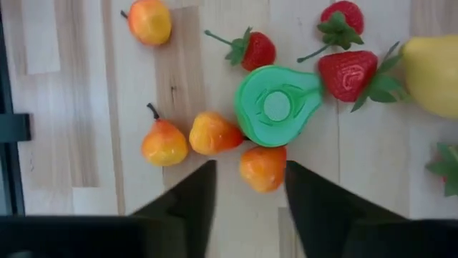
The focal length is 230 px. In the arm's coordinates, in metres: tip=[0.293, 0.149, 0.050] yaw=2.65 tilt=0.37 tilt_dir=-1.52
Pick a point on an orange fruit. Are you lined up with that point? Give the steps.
Orange fruit: at (262, 167)
Where the gripper would land: (258, 156)
Offset right in the image ≈ 0.003 m
Offset up in the image ≈ -0.006 m
Image right, in the arm's axes = (cos(yaw), sin(yaw)) = (cos(2.65), sin(2.65)) = (-0.882, 0.472)
Image up, in the arm's axes = (-sin(yaw), cos(yaw)) = (-0.472, -0.882)
Move = offset right * image right + offset up * image up = 0.003 * (-0.882, 0.472) + (-0.006) * (-0.472, -0.882) = (0.000, 0.007) m
Target = tip + move = (0.293, 0.149) + (0.000, 0.007) = (0.293, 0.156) m
Distance to move = sqrt(0.000^2 + 0.007^2) = 0.007 m
Lined up (within 0.02 m)? 0.007 < 0.02, so yes
